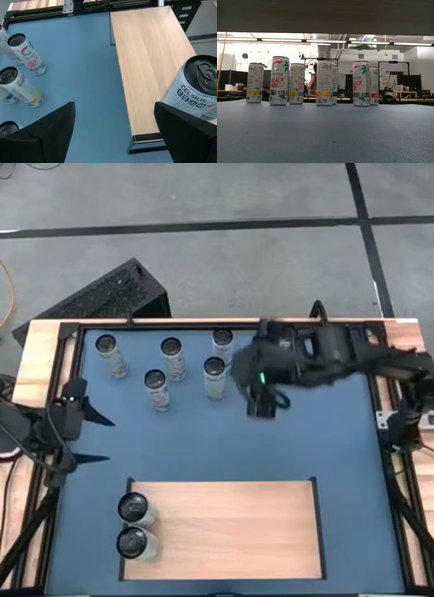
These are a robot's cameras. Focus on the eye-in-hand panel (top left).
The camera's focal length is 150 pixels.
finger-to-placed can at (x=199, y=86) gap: 0.115 m
